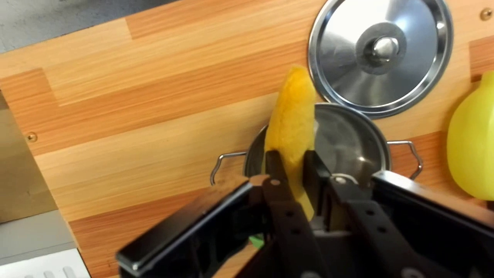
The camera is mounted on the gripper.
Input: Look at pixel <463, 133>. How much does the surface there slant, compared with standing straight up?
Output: Approximately 32°.
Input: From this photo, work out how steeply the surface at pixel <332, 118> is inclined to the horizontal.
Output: Approximately 28°.
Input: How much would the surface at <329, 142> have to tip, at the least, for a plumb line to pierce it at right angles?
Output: Approximately 13°.
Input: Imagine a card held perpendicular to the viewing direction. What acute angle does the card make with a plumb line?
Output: Approximately 75°.
